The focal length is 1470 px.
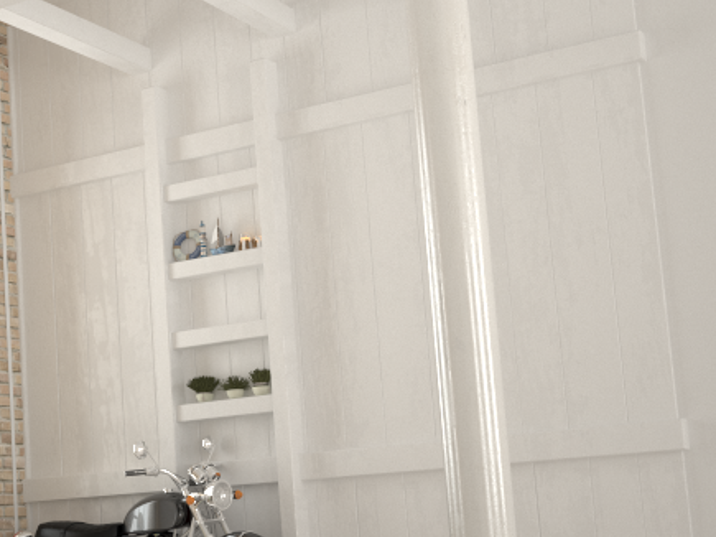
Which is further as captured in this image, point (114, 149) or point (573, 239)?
point (114, 149)

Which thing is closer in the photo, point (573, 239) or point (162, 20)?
point (573, 239)

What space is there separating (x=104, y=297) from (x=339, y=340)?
6.19 ft

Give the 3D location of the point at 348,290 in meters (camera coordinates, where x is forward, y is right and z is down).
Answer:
(9.40, -0.07, 0.14)

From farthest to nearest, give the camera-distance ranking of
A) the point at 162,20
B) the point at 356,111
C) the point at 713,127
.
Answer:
the point at 162,20 → the point at 356,111 → the point at 713,127

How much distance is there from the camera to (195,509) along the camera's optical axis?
9.09 m

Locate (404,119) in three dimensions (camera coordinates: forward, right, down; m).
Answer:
(9.38, 0.28, -0.94)

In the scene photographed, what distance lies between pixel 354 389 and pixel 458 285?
3930 mm

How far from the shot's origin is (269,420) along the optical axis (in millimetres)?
9533

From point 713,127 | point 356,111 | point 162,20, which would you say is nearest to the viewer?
point 713,127

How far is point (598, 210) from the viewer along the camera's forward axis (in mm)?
8761

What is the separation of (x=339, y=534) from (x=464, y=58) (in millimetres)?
4369

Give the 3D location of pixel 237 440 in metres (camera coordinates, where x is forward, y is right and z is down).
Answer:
(9.61, -0.79, 1.13)

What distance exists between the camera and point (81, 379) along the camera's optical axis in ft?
33.6

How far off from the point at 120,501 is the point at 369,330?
218 cm

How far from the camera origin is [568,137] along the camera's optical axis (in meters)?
8.90

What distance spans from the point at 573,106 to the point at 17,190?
4139 millimetres

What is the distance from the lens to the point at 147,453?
9.14m

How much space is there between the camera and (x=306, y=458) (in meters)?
9.30

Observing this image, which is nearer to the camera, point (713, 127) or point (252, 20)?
point (713, 127)

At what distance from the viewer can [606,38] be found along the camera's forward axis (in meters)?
8.80

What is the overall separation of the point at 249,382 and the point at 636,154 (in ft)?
9.34

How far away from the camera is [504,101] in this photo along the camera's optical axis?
911 centimetres
